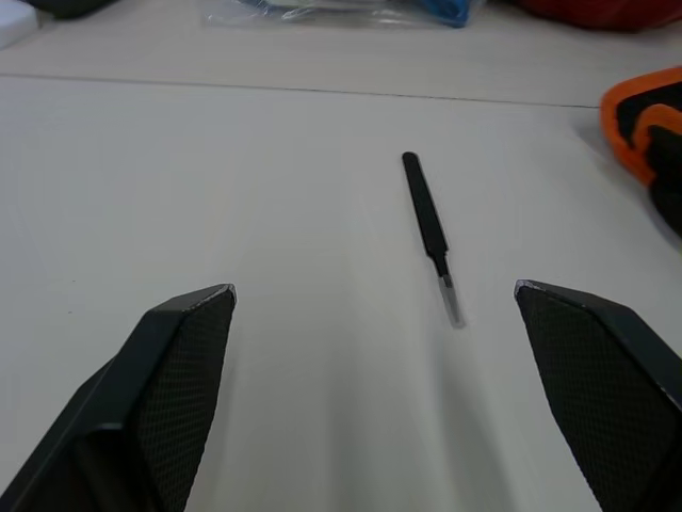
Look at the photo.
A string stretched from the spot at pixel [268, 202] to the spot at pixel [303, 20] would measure 21 cm.
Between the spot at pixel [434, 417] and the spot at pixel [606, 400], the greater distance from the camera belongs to the spot at pixel [434, 417].
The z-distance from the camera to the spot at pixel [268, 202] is 18 cm.
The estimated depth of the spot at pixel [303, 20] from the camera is 32 cm.
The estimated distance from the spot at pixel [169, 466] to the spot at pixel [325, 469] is 6 cm.
